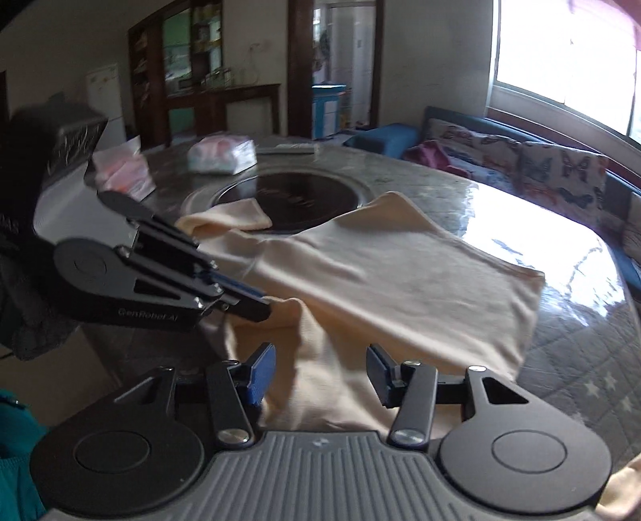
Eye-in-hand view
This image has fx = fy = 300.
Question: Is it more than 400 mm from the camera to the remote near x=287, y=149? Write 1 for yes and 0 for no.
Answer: 1

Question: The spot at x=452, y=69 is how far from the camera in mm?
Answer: 1475

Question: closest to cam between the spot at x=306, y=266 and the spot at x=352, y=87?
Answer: spot at x=306, y=266

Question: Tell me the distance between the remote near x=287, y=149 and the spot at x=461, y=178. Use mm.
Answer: 409

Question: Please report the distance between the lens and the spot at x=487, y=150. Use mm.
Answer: 1461

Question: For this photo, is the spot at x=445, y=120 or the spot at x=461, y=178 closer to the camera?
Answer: spot at x=461, y=178

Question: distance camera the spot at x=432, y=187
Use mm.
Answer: 526

